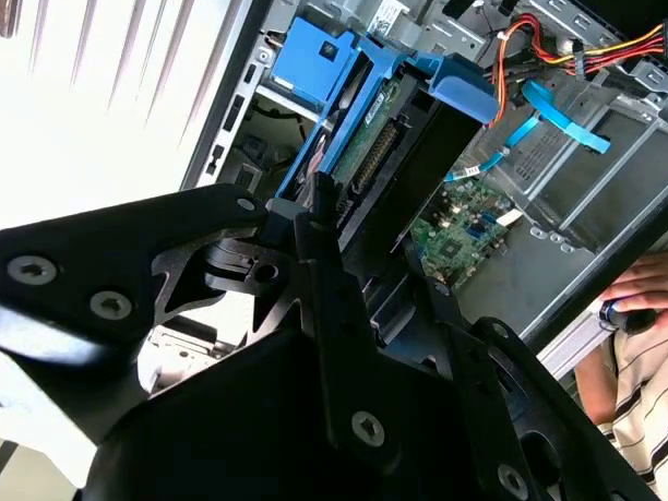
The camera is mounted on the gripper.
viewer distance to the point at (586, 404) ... 849 millimetres
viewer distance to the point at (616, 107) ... 385 millimetres
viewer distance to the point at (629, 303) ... 554 millimetres
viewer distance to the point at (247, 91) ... 284 millimetres
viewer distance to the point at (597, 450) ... 91 millimetres
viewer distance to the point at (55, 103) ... 442 millimetres
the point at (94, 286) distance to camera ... 69 millimetres
